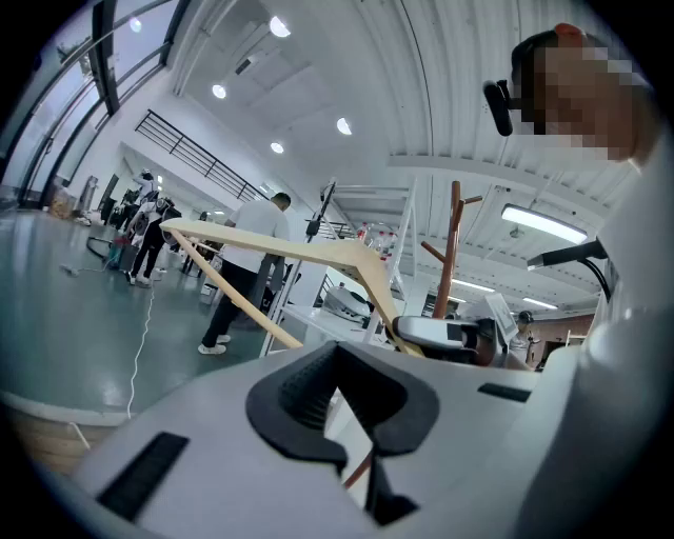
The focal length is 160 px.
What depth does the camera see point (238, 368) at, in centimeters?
6.5 cm
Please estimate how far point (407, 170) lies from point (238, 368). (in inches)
80.3 in
